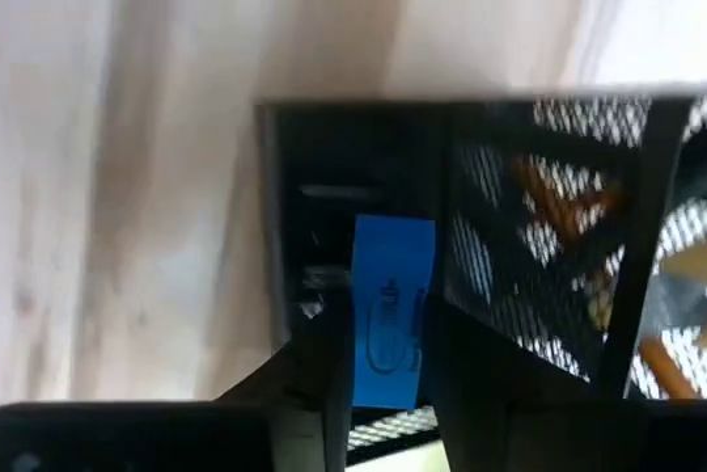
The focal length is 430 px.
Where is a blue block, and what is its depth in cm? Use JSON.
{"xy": [393, 312], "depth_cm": 10.4}
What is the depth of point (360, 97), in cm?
14.9
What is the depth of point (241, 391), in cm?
6.1
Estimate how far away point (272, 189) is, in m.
0.148
